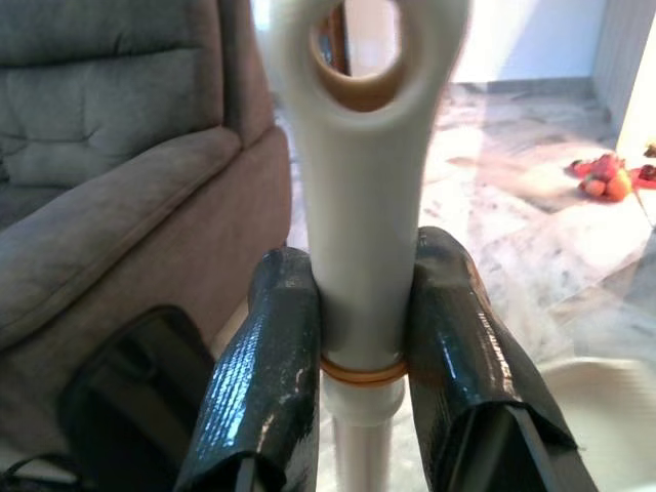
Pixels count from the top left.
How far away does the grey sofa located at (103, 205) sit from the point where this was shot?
76.2 cm
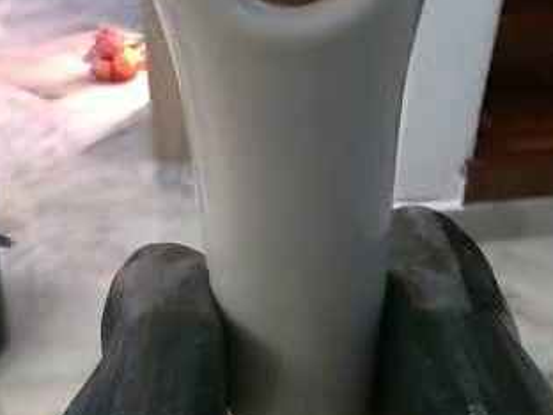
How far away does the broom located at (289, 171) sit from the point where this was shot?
6.8 cm
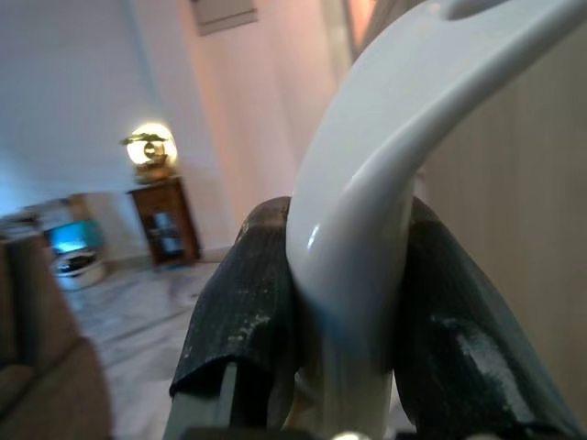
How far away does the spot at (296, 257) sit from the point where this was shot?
6.2 cm
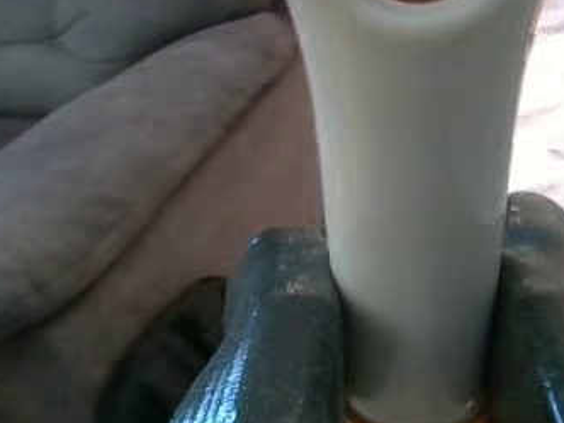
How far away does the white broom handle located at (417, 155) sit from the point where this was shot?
6.6 cm
